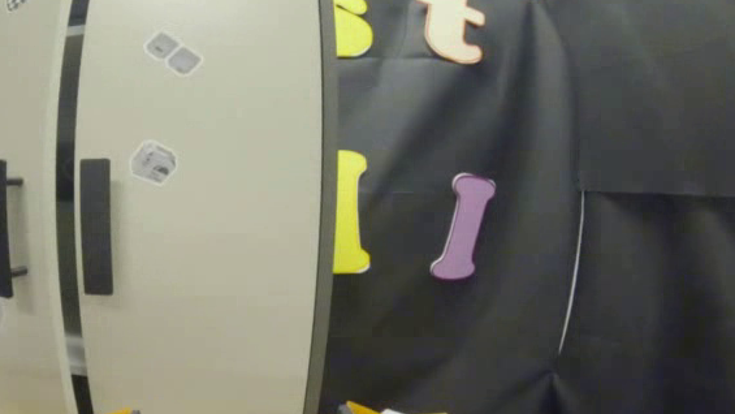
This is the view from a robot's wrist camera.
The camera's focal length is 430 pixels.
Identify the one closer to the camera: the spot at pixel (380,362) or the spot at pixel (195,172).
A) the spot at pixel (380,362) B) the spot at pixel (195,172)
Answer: B) the spot at pixel (195,172)
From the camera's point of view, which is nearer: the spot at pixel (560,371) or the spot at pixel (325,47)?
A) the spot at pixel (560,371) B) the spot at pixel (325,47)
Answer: B) the spot at pixel (325,47)
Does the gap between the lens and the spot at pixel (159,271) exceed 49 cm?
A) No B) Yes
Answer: A) No
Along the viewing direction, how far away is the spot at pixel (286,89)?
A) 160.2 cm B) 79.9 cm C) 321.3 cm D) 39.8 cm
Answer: D) 39.8 cm
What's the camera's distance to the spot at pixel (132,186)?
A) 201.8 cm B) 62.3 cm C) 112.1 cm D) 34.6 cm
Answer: D) 34.6 cm
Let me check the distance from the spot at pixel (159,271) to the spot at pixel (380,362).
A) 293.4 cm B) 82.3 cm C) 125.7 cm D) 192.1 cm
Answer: B) 82.3 cm
